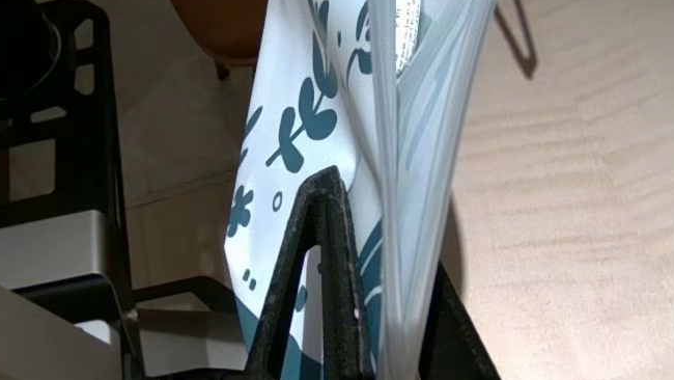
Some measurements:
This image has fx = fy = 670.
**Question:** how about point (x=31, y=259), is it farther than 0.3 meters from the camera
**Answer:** Yes.

